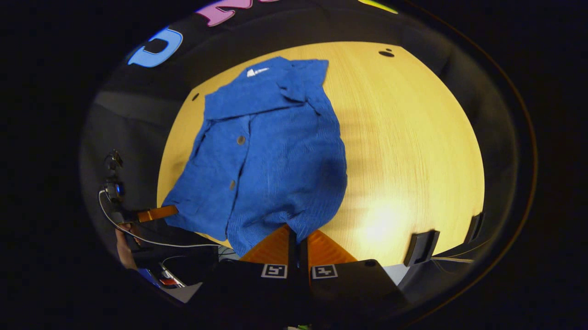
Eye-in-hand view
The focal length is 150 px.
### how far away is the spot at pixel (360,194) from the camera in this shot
21.1 cm

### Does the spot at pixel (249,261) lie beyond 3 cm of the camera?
yep

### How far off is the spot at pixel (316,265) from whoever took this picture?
7.3 cm

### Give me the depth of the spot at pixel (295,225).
12.7 cm

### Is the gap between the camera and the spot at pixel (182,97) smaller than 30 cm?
nope

